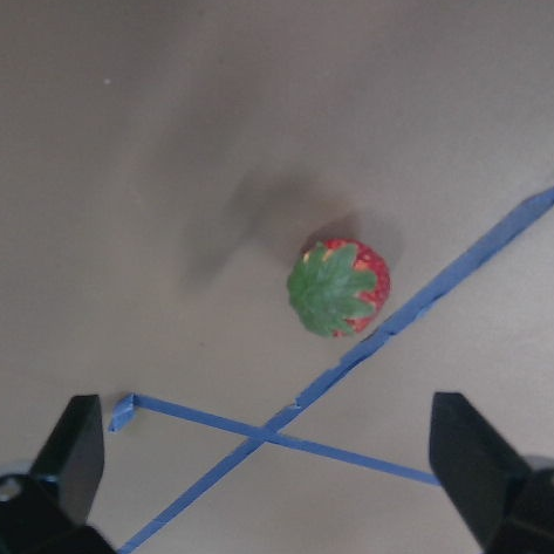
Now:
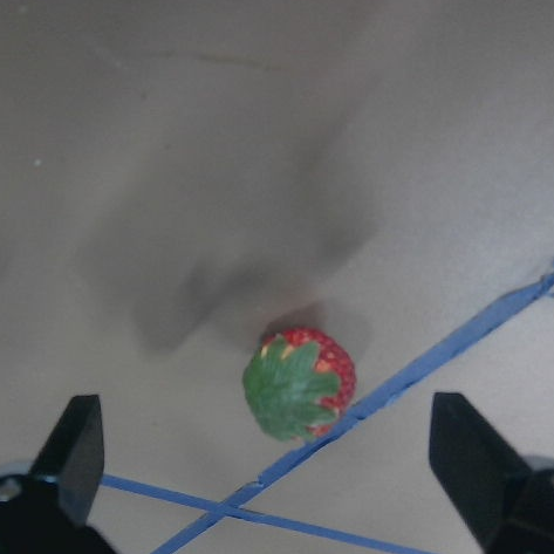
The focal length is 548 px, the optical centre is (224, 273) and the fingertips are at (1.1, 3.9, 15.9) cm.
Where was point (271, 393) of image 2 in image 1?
[314, 290]
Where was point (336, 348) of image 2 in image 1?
[372, 253]
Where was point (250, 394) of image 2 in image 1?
[294, 295]
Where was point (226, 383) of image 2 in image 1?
[268, 299]
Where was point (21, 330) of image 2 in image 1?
[83, 250]
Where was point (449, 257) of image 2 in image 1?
[472, 163]
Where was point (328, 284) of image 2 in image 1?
[363, 193]
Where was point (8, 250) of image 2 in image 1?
[77, 168]
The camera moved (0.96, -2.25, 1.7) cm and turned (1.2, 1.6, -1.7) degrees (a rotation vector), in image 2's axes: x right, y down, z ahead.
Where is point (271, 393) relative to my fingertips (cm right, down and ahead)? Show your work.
In image 1: (314, 290)
Lens distortion: small
With the camera's turn undone = (314, 290) rotated by (-1.2, -1.6, 1.7) degrees = (298, 304)
Shift in y = 304 - 393 = -89 px
Pixels from centre = 304 - 273 = 31 px
Depth = (focal length × move down - pixels from centre × move ahead) / shift = (548 × (-2.25) - 31 × 1.7) / (-89) = (-1233 - 52.7) / (-89) = -1285.7 / (-89) = 14.4 cm
Right of the camera = (x - centre x) × depth / focal length = (271 - 224) × 14.4 / 548 = 1.2 cm
Down from the camera = (y - centre y) × depth / focal length = (393 - 273) × 14.4 / 548 = 3.2 cm
From the fingertips = (right, down, depth) - fingertips = (1.2, 3.2, 14.4) - (1.1, 3.9, 15.9) = (0.1, -0.7, -1.5) cm
Between the fingers? maybe
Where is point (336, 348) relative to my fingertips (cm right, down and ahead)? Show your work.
In image 1: (372, 253)
Lens distortion: small
With the camera's turn undone = (372, 253) rotated by (-1.2, -1.6, 1.7) degrees = (356, 269)
Shift in y = 269 - 348 = -79 px
Pixels from centre = 269 - 273 = -4 px
Depth = (focal length × move down - pixels from centre × move ahead) / shift = (548 × (-2.25) - (-4) × 1.7) / (-79) = (-1233 - (-6.8)) / (-79) = -1226.2 / (-79) = 15.5 cm
Right of the camera = (x - centre x) × depth / focal length = (336 - 224) × 15.5 / 548 = 3.2 cm
Down from the camera = (y - centre y) × depth / focal length = (348 - 273) × 15.5 / 548 = 2.1 cm
From the fingertips = (right, down, depth) - fingertips = (3.2, 2.1, 15.5) - (1.1, 3.9, 15.9) = (2.1, -1.8, -0.4) cm
Between the fingers? maybe
